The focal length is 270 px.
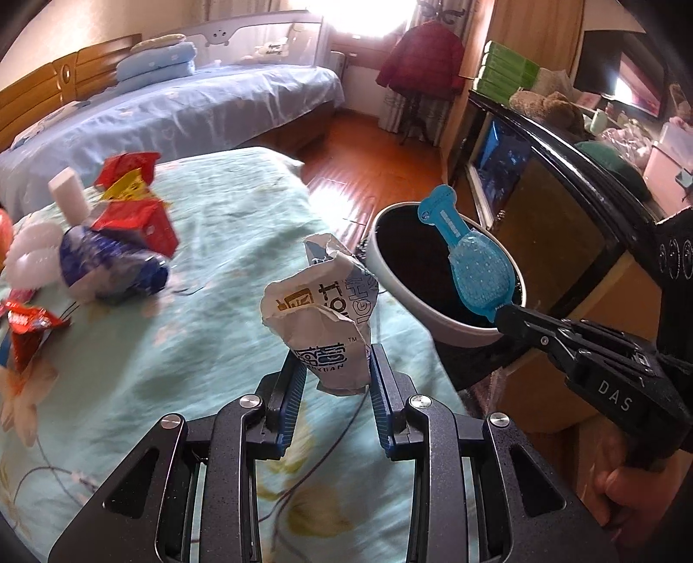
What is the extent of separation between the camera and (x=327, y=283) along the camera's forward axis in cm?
9.8

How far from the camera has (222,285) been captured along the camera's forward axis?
0.174 metres

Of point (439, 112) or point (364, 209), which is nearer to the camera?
point (364, 209)

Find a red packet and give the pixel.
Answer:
[27, 329]

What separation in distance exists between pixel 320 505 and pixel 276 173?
30.7cm

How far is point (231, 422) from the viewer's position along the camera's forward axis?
6.7 cm

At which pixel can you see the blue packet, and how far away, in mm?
(467, 260), 161 mm

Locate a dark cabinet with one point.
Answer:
[562,173]

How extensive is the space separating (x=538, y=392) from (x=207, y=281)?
485 mm

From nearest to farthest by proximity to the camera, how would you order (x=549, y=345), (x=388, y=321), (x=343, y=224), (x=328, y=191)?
(x=549, y=345)
(x=388, y=321)
(x=343, y=224)
(x=328, y=191)

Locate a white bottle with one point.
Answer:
(69, 195)

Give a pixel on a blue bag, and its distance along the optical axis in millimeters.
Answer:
(108, 267), 131 millimeters

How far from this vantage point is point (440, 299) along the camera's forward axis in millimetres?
395

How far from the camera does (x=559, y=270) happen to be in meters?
0.293

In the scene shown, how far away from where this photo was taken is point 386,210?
0.302 m

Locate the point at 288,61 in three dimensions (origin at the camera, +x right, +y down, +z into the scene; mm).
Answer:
(-306, -1528, 1343)

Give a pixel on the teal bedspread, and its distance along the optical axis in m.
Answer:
(225, 243), 0.204 m

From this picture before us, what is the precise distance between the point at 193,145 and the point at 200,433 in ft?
2.368

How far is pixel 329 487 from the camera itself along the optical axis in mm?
99

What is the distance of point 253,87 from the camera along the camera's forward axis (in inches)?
28.01

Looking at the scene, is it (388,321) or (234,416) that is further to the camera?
(388,321)

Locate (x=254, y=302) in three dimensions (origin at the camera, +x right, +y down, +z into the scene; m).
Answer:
(-0.053, 0.012, 0.174)

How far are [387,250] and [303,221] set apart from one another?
0.147m
